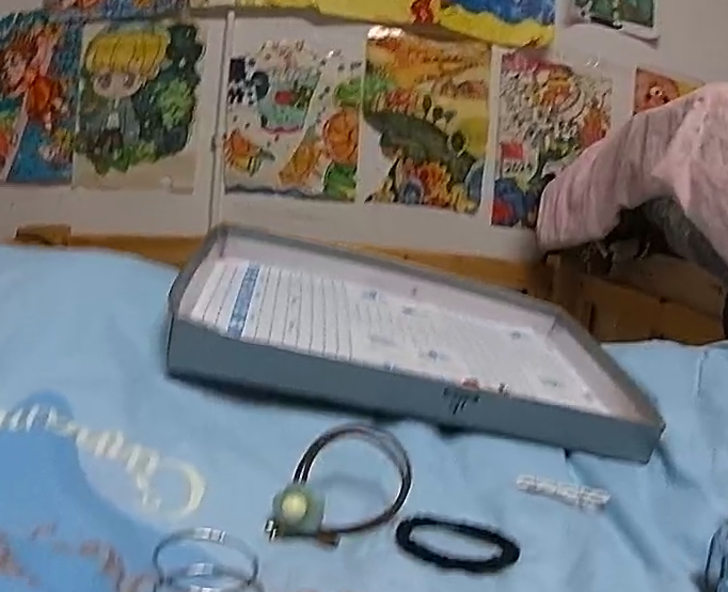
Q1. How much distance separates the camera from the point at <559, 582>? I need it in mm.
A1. Around 264 millimeters.

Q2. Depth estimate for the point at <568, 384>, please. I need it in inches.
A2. I'd say 21.2 inches.

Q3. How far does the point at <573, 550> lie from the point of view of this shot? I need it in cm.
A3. 29.6 centimeters.

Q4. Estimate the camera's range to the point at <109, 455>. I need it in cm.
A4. The point at <109, 455> sits about 30.2 centimeters away.

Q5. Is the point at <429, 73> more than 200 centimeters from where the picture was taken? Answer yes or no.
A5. no

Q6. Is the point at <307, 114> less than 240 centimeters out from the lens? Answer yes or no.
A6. yes

